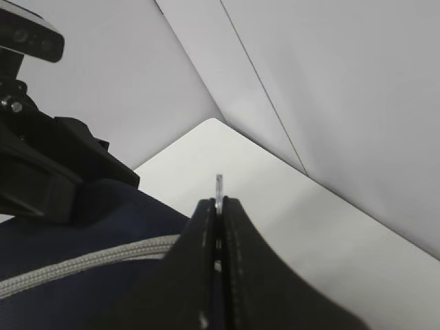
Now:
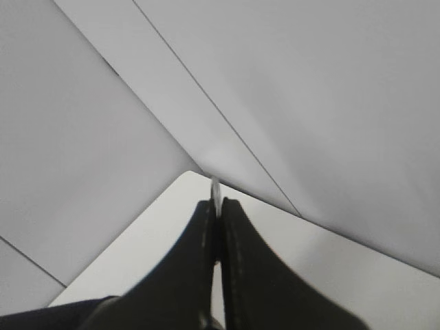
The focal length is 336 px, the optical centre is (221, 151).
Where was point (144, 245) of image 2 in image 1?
[164, 175]
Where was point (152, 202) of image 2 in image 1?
[176, 140]
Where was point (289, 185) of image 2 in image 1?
[302, 147]
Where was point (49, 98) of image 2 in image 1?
[100, 27]
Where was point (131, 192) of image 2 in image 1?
[159, 127]
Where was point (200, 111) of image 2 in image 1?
[237, 67]
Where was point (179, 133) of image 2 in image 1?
[212, 82]
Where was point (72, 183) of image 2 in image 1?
[109, 109]
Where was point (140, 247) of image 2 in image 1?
[161, 177]
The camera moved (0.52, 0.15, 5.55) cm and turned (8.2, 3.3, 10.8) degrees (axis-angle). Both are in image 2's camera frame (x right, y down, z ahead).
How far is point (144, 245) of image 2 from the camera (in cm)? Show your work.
Same point in image 1: (164, 175)
Lens distortion: small
Without the rotation = (164, 175) rotated by (-8.2, -3.3, -10.8) degrees = (153, 237)
Disparity in x = 153 − 144 = 9 px, too small to triangulate
Depth by eye ≈ 62.2 cm
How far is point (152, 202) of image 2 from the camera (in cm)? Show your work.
Same point in image 1: (176, 140)
Lens distortion: small
Without the rotation = (176, 140) rotated by (-8.2, -3.3, -10.8) degrees = (159, 199)
Disparity in x = 159 − 152 = 7 px, too small to triangulate
Depth by eye ≈ 77.0 cm
